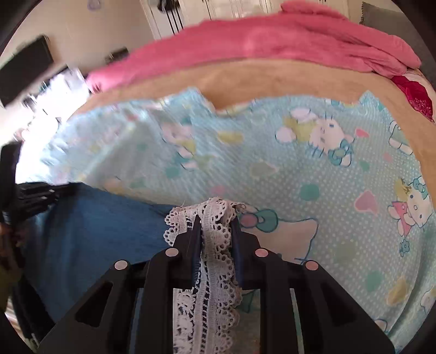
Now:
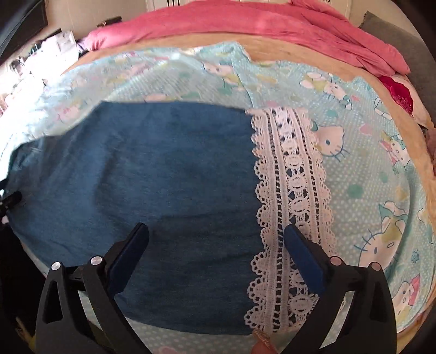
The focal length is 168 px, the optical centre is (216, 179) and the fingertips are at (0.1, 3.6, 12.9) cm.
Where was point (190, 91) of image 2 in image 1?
[138, 175]
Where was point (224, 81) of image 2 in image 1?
[178, 152]
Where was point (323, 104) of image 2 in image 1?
[301, 171]
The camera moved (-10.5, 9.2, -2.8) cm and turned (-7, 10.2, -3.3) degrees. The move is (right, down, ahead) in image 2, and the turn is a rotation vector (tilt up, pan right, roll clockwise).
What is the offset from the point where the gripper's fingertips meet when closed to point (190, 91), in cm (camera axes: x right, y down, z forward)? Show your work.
Same point in image 1: (138, 175)
Lens distortion: large, but it has little effect on this depth
With the camera's turn undone = (138, 175) rotated by (7, -10.2, 3.3) degrees = (98, 147)
Parallax in x = 98 - 190 = -92 px
Pixels from centre = 98 - 216 = -118 px
Depth = (focal length * move right - pixels from centre * move ahead) / parallax = (168 * (-10.5) - (-118) * (-2.8)) / (-92) = (-1764 - 330.4) / (-92) = -2094.4 / (-92) = 22.8 cm
Right of the camera ~ -3.9 cm
Down from the camera ~ -13.4 cm
From the fingertips = (right, down, depth) - fingertips = (-3.9, -13.4, 22.8) - (0.1, 3.6, 12.9) = (-4.0, -17.0, 9.9) cm
Would the fingertips close on that exact spot? no
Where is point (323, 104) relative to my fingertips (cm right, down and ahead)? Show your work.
Same point in image 1: (301, 171)
Lens distortion: too large to triangulate
Depth ~ 20.4 cm
Right of the camera ~ 16.8 cm
Down from the camera ~ -11.8 cm
From the fingertips = (right, down, depth) - fingertips = (16.8, -11.8, 20.4) - (0.1, 3.6, 12.9) = (16.7, -15.4, 7.5) cm
Would the fingertips close on that exact spot? no
